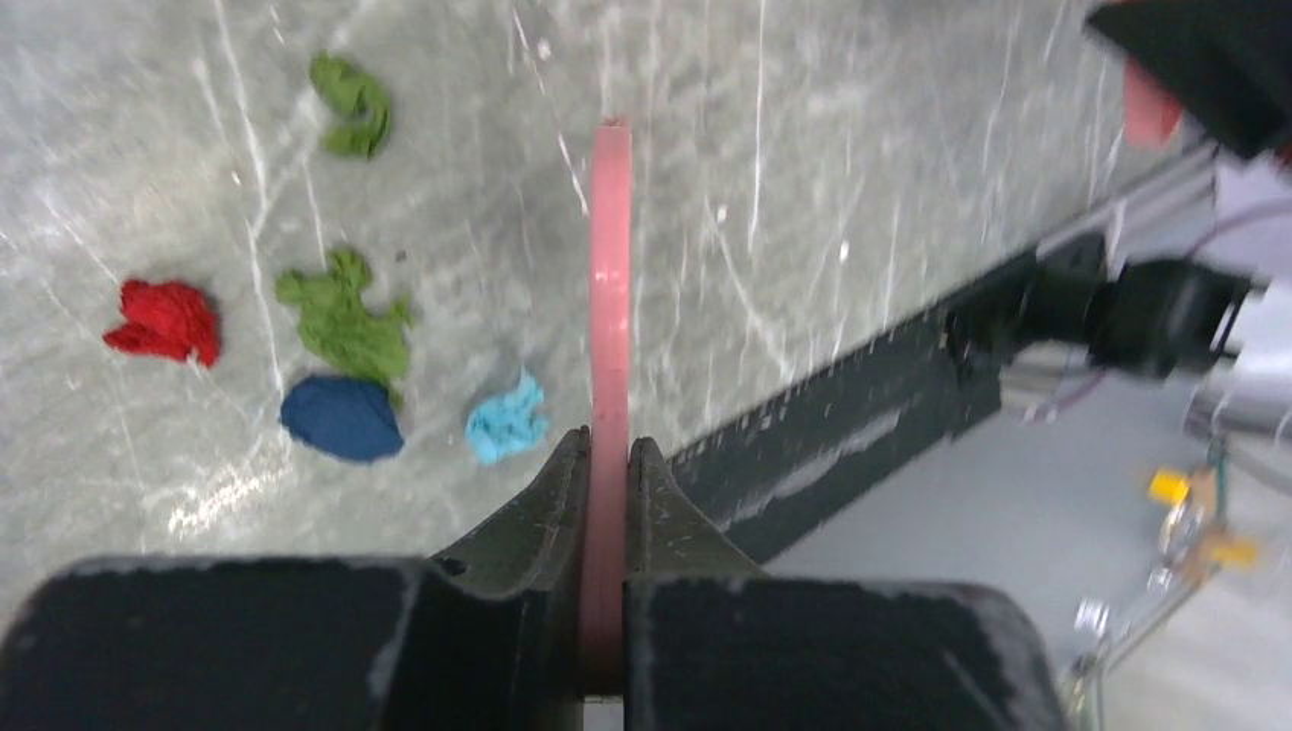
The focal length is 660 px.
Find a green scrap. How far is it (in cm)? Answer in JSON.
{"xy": [352, 92], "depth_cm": 30.8}
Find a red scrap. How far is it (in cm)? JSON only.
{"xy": [168, 328], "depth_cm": 27.6}
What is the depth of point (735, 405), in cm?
45.4
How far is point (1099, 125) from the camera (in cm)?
56.6
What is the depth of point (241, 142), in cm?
29.7
